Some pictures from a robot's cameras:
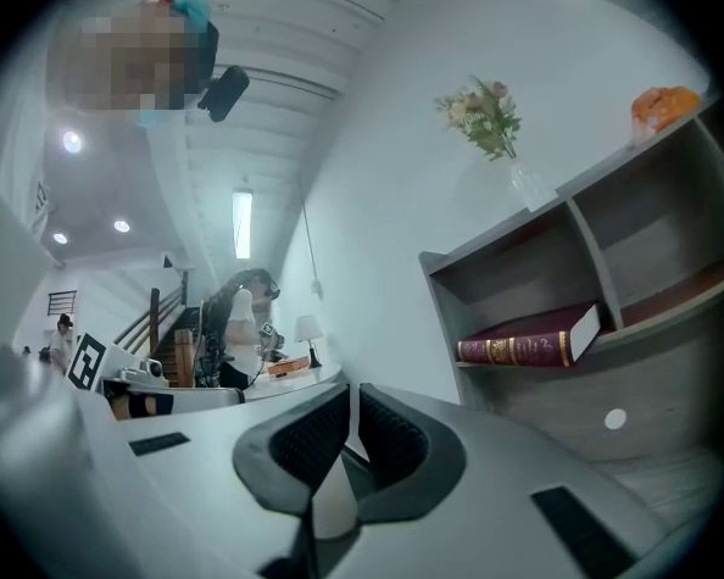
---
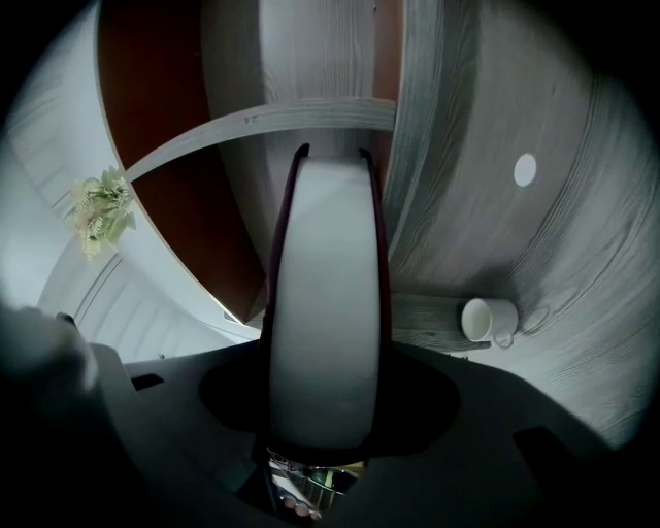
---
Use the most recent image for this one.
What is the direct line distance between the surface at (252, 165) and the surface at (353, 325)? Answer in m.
0.234 meters
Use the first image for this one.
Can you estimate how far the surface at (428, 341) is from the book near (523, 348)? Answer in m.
0.406 meters
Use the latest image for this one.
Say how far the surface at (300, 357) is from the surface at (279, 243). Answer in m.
0.061 meters
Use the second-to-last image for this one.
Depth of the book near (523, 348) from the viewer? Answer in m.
0.205 meters
